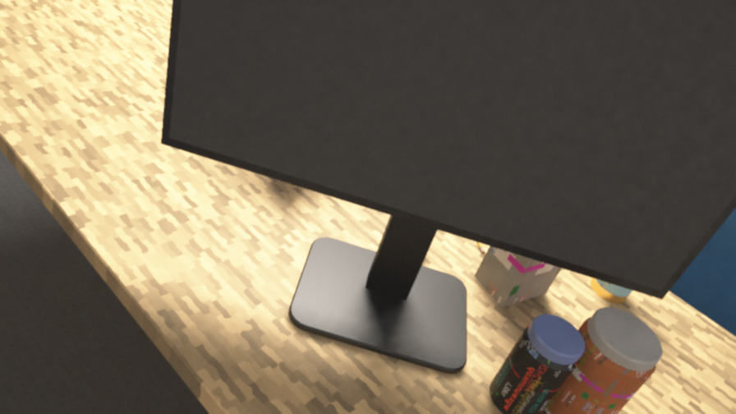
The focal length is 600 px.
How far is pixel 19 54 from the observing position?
98.6 centimetres

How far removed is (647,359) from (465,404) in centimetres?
19.7

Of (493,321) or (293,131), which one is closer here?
(293,131)

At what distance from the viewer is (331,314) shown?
70.4cm

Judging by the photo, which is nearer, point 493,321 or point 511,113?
point 511,113

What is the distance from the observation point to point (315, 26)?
1.851 ft

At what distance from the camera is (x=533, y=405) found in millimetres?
641

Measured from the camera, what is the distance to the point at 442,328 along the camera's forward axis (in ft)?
2.414

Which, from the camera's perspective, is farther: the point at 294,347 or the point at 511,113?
the point at 294,347

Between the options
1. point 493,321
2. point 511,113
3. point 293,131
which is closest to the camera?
point 511,113

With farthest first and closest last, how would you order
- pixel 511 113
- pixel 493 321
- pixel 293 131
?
pixel 493 321
pixel 293 131
pixel 511 113

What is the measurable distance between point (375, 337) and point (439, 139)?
24.5 centimetres

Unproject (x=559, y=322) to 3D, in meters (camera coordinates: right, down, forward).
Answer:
(0.205, 0.123, 0.635)

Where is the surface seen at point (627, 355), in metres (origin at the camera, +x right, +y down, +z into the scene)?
(0.261, 0.149, 0.600)

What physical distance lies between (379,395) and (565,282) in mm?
394

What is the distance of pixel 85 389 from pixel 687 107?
46.57 inches

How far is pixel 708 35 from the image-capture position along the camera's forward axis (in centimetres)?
52.1

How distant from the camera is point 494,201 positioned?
2.118ft

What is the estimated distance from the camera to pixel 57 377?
1.211m

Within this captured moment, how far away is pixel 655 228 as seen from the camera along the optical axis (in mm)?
637

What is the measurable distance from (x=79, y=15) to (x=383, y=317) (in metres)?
0.884

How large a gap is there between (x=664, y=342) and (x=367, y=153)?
0.536 m

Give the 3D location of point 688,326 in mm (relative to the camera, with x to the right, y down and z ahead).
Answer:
(482, 180, 895)
